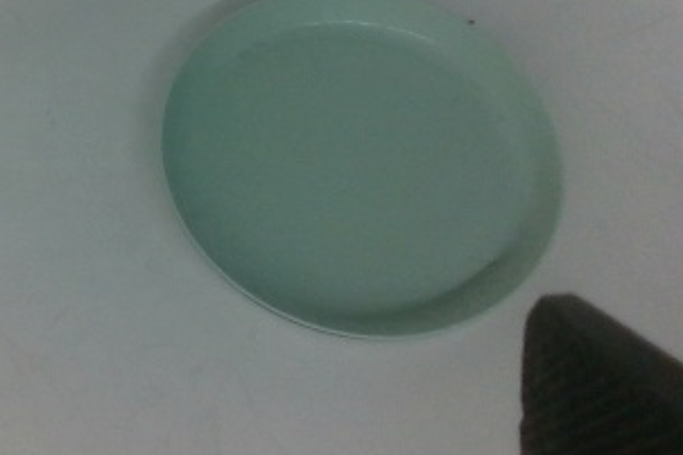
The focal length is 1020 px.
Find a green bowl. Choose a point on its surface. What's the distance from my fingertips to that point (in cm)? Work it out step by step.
Where the fingertips would meet: at (231, 371), depth ≈ 11.9 cm
Green bowl: at (360, 152), depth ≈ 49.3 cm
Ahead = object depth − fingertip depth = 49.3 − 11.9 = 37.4 cm
Right of the fingertips ≈ 7.4 cm
Down from the fingertips ≈ -1.5 cm
Straight-line distance = √(ahead² + right² + down²) = √(37.4² + 7.4² + (-1.5)²) = 38.2 cm
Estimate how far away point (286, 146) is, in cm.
49.5
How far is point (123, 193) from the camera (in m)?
0.48
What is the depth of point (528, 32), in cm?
53.3
